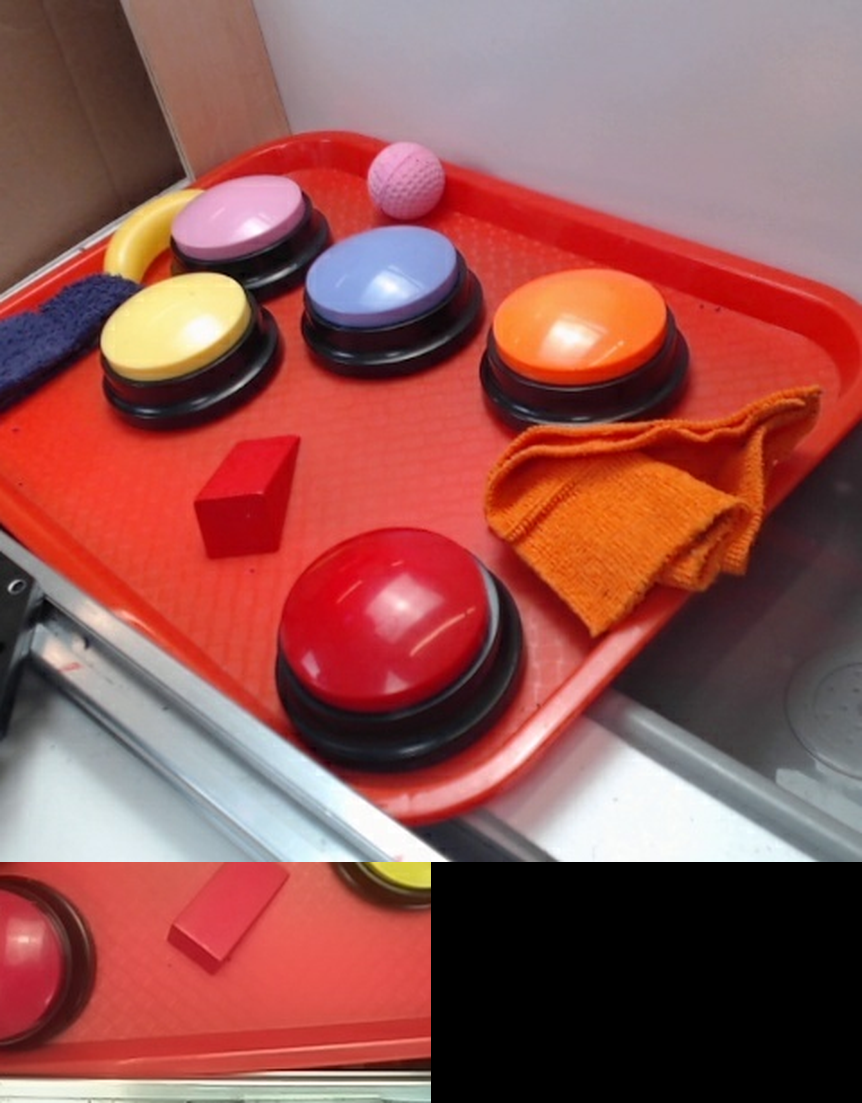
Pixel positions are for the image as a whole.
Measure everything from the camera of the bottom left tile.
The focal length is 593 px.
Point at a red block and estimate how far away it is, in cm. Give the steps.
Location: (228, 907)
Endpoints: (203, 887), (253, 925)
Span in the image = √((253 − 203)² + (925 − 887)²) = 63 px
Physical span ≈ 3.0 cm
Depth = focal length × physical span / span in the image = 593 × 3.0 / 63 = 28.2 cm
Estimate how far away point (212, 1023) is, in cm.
29.7
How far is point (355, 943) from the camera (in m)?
0.300
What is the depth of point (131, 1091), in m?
0.274
